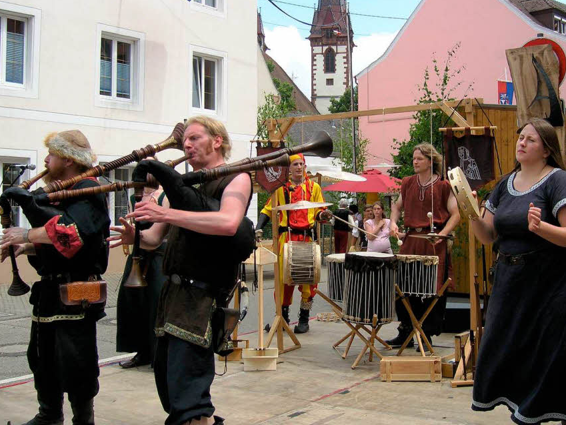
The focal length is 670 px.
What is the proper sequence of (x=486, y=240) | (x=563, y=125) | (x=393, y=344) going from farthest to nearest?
(x=393, y=344)
(x=563, y=125)
(x=486, y=240)

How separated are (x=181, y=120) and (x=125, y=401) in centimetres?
1322

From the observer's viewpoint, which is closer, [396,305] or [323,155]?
[323,155]

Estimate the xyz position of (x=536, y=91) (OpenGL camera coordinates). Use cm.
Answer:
(221, 105, -576)

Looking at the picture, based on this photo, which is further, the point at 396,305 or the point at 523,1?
the point at 523,1

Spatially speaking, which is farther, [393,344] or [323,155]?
[393,344]

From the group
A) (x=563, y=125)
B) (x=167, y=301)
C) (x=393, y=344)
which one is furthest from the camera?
(x=393, y=344)

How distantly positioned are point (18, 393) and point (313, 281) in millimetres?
2854

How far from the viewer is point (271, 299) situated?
12166mm

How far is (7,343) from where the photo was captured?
26.5 feet

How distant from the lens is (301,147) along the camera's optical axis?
385 centimetres

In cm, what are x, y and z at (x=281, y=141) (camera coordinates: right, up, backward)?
(-1, 76, -715)

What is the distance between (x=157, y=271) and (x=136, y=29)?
1172 cm

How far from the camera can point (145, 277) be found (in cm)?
611

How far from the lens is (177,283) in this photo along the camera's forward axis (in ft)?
11.3

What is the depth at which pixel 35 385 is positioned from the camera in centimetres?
431

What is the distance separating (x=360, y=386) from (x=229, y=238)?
2.69 meters

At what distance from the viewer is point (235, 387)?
5.59 meters

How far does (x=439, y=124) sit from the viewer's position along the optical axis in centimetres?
974

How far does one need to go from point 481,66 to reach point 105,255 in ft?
84.7

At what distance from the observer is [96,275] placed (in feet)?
13.6

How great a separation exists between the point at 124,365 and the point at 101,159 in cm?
1030

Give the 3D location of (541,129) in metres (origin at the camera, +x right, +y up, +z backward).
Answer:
(1.51, 0.49, -3.86)
